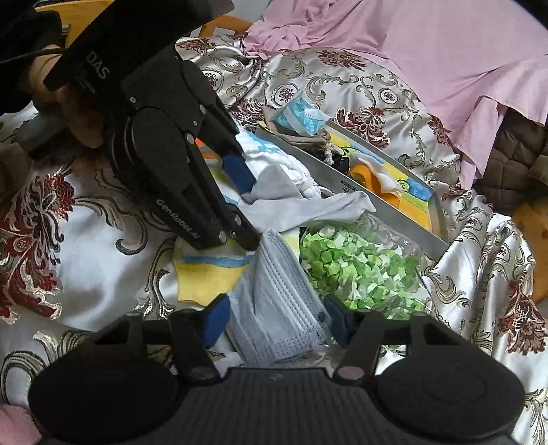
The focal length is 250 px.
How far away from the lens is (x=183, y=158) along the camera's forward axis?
0.392ft

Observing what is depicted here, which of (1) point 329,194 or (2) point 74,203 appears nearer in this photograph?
(2) point 74,203

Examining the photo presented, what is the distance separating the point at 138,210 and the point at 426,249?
373 mm

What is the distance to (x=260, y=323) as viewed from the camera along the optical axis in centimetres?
14.1

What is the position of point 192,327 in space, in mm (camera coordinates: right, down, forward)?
(-29, 30, 79)

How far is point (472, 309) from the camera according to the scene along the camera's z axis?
0.856 feet

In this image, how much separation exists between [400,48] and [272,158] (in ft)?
3.164

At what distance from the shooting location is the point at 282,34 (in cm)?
73.0

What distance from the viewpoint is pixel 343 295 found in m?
0.197

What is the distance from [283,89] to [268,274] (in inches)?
21.22

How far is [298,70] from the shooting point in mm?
559

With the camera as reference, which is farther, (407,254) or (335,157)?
(335,157)

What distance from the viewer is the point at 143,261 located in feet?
0.566

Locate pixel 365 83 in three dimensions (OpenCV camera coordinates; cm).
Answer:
(24.4, -42.5, 57.5)

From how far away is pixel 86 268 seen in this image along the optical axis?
5.42 inches

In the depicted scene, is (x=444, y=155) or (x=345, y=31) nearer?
(x=444, y=155)

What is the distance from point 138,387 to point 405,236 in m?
0.371

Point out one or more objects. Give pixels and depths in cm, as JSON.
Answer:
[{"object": "pleated grey face mask", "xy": [277, 301], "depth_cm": 14.1}]
